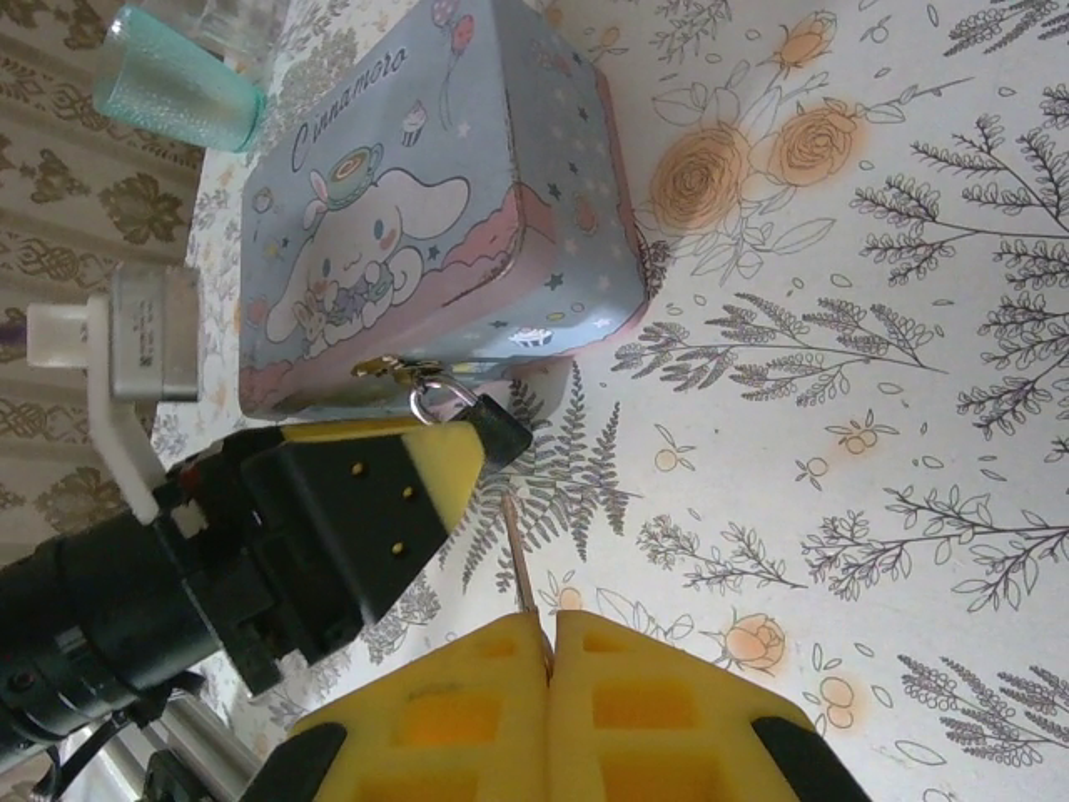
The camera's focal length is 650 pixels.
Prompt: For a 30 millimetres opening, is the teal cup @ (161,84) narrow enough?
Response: Nope.

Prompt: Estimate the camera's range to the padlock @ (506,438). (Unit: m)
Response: Roughly 0.258 metres.

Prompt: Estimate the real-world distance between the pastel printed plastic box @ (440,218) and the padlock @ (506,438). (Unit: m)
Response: Roughly 0.089 metres.

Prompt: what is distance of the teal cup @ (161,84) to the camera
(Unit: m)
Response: Roughly 0.446 metres.

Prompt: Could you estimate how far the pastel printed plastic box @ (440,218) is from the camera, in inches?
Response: Roughly 8.5 inches.

